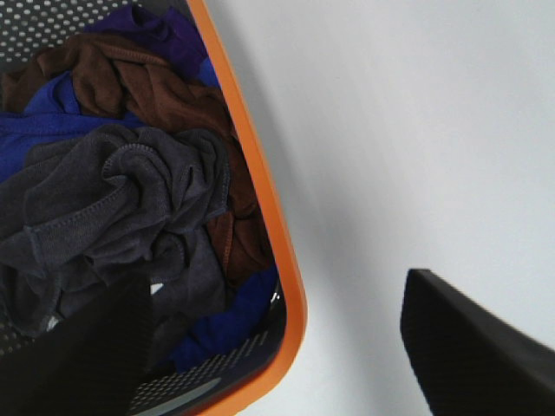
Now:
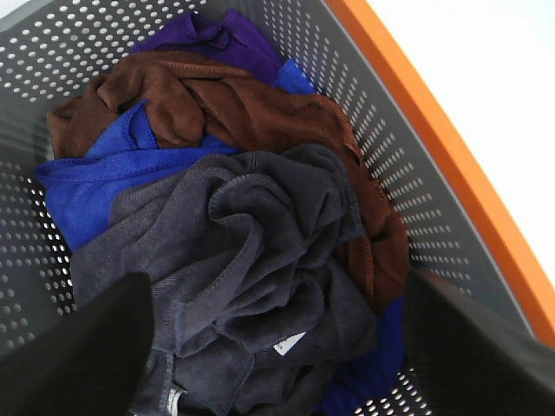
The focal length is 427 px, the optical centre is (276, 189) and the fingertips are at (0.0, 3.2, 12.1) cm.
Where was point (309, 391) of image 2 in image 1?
[162, 337]
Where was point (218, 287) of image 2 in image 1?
[73, 226]
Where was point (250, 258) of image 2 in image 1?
[111, 210]
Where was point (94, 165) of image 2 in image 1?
[22, 120]
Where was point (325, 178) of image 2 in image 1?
[191, 155]
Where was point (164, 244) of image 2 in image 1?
[60, 192]
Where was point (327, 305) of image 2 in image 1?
[187, 266]
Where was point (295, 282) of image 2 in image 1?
[164, 243]
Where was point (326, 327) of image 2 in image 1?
[181, 283]
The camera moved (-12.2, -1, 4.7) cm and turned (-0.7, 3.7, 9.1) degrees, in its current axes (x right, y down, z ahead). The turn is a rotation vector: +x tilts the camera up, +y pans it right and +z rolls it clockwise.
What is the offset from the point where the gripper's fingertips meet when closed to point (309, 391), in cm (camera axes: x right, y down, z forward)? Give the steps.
Same point in image 1: (162, 337)
Lens distortion: small
Corrected for the turn = (162, 337) rotated by (0.7, -3.7, -9.1) degrees = (158, 352)
Shift in x = 158 - 309 = -151 px
Pixels from centre = 158 - 276 = -118 px
Depth = (focal length * move right - pixels from centre * move ahead) / shift = (427 * (-12.2) - (-118) * 4.7) / (-151) = (-5209.4 - (-554.6)) / (-151) = -4654.8 / (-151) = 30.8 cm
Right of the camera = (x - centre x) * depth / focal length = (309 - 276) * 30.8 / 427 = 2.4 cm
Down from the camera = (y - centre y) * depth / focal length = (391 - 189) * 30.8 / 427 = 14.6 cm
Offset = (right, down, depth) - fingertips = (2.4, 14.6, 30.8) - (0.0, 3.2, 12.1) = (2.4, 11.4, 18.7) cm
Between the fingers? no
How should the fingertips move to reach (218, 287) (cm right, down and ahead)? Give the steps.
Same point in image 1: (73, 226)
Lens distortion: small
Corrected for the turn = (73, 226) rotated by (0.7, -3.7, -9.1) degrees = (47, 257)
Shift in x = 47 - 218 = -171 px
Pixels from centre = 47 - 276 = -229 px
Depth = (focal length * move right - pixels from centre * move ahead) / shift = (427 * (-12.2) - (-229) * 4.7) / (-171) = (-5209.4 - (-1076.3)) / (-171) = -4133.1 / (-171) = 24.2 cm
Right of the camera = (x - centre x) * depth / focal length = (218 - 276) * 24.2 / 427 = -3.3 cm
Down from the camera = (y - centre y) * depth / focal length = (287 - 189) * 24.2 / 427 = 5.6 cm
Offset = (right, down, depth) - fingertips = (-3.3, 5.6, 24.2) - (0.0, 3.2, 12.1) = (-3.3, 2.4, 12.1) cm
Between the fingers? no
